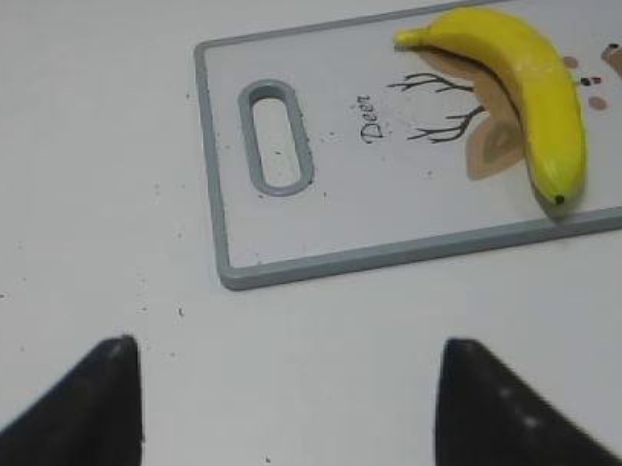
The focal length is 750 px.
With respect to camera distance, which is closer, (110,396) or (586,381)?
(110,396)

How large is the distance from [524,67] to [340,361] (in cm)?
21.7

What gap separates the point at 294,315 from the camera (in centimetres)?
40.1

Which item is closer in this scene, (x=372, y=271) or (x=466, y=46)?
(x=372, y=271)

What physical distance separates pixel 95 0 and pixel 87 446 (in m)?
0.564

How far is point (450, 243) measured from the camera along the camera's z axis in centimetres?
41.8

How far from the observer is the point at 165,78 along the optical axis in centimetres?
52.7

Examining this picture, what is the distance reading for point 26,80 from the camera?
21.02 inches

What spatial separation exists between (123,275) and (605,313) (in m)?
0.258

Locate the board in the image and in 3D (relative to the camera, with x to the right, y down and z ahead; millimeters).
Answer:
(242,219), at (-40, -8, 439)

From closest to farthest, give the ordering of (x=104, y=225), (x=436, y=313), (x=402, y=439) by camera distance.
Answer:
(x=402, y=439)
(x=436, y=313)
(x=104, y=225)

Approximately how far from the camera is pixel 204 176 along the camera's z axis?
0.466 metres

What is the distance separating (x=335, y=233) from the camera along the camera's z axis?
42.9 centimetres

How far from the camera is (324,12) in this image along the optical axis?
56.7 centimetres

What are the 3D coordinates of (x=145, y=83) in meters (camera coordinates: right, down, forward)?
(-0.118, -0.107, 0.526)

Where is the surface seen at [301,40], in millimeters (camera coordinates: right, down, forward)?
(-7, -140, 540)

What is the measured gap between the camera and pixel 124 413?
0.351 ft

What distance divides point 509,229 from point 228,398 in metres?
0.177
